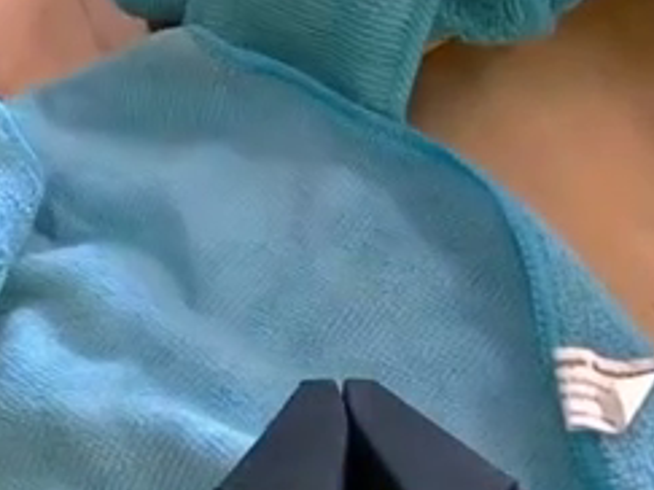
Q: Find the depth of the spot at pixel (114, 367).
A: around 211mm
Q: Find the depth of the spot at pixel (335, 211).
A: around 243mm
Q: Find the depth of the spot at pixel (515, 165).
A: around 244mm
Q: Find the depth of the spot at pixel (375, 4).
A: around 232mm
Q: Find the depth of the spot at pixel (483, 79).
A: around 260mm
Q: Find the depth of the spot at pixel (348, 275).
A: around 231mm
